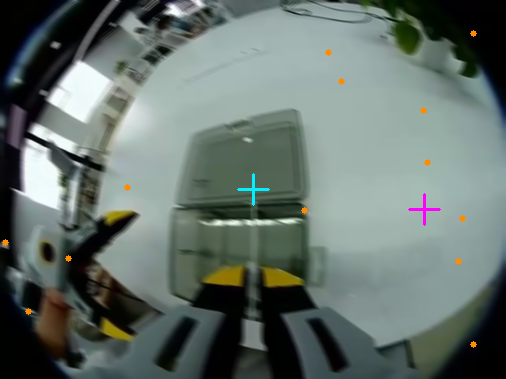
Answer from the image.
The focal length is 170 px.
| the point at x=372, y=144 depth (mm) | 164 |
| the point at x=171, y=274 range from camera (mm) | 172 |
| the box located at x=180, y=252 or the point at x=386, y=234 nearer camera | point at x=386, y=234 |
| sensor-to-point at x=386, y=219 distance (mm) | 140 |
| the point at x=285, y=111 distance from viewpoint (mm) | 187 |
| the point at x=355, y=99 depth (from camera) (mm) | 186 |
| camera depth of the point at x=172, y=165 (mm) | 288 |
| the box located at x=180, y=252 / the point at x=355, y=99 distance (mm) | 327 |
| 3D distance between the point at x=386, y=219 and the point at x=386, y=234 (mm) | 17 |
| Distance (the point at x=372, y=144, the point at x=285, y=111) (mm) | 119 |
